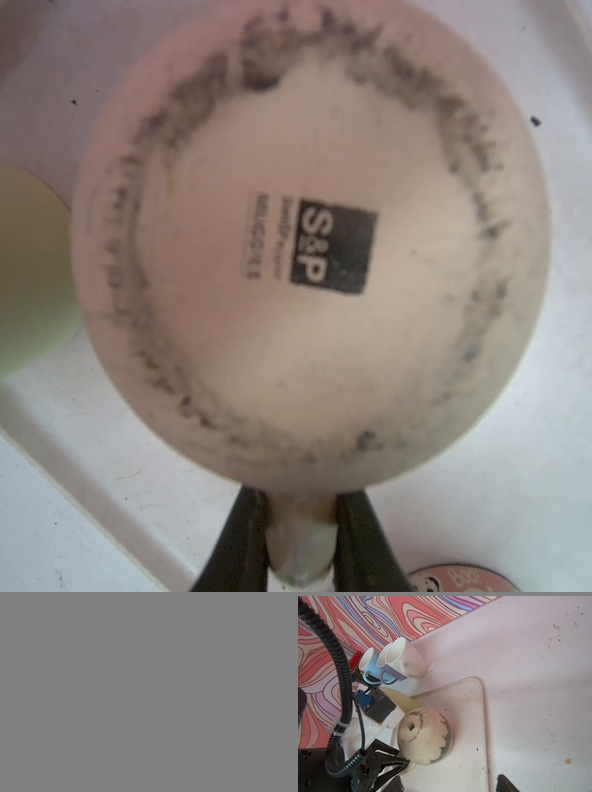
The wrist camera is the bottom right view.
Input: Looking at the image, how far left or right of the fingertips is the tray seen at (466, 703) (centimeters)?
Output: It's 4.6 cm to the right.
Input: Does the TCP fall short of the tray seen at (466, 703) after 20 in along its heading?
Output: no
